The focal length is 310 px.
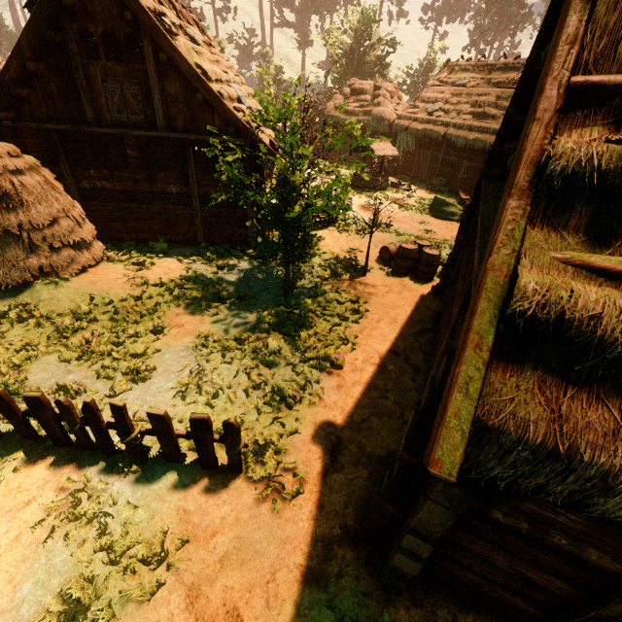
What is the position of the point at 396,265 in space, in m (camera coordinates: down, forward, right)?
(-1.62, 11.16, 3.05)

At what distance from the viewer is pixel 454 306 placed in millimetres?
5941

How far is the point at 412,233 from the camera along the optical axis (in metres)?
14.6

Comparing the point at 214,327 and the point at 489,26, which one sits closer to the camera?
the point at 214,327

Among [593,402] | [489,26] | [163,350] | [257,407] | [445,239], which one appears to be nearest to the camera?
[593,402]

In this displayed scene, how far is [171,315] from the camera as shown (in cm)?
845

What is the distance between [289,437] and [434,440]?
13.5 ft

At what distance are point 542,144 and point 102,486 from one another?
21.9 ft

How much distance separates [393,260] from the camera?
453 inches

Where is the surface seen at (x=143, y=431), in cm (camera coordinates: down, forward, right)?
(187, 482, -260)

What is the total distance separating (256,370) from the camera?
6895mm

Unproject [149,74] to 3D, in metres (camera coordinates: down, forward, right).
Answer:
(-6.93, 9.11, -4.74)

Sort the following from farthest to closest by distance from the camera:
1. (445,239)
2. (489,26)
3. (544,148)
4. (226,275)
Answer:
(489,26)
(445,239)
(226,275)
(544,148)

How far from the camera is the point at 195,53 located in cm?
974

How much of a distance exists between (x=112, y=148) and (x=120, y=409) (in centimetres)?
934

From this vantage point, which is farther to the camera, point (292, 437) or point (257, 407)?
point (257, 407)

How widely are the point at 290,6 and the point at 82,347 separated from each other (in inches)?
2874

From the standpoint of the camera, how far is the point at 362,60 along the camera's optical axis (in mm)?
38094

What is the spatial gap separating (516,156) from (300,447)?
506 centimetres

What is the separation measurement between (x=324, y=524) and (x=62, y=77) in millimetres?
13259

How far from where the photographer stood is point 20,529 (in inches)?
166

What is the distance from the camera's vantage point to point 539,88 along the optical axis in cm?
257

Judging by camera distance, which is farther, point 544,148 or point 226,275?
point 226,275
